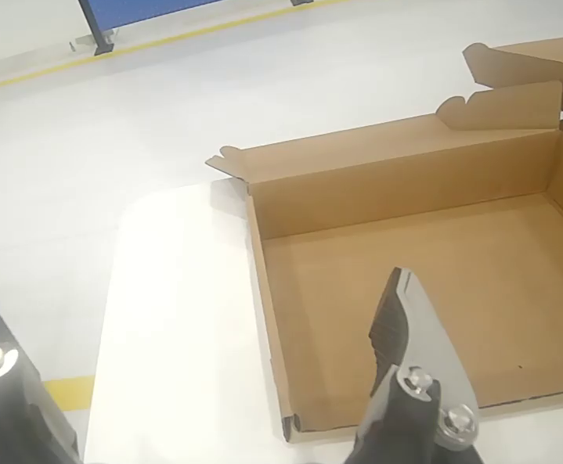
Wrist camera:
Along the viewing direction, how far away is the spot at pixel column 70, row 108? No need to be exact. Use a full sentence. The spot at pixel column 70, row 108 lies at roughly 2.2 m from the camera.
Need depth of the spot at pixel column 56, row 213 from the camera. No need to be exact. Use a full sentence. The camera depth at the spot at pixel column 56, row 213 is 1.5 m.
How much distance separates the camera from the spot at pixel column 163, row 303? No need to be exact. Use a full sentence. The distance between the lens and the spot at pixel column 163, row 303 is 0.4 m.
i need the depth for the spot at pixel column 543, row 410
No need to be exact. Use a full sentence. In camera coordinates, the spot at pixel column 543, row 410 has a depth of 0.3 m.
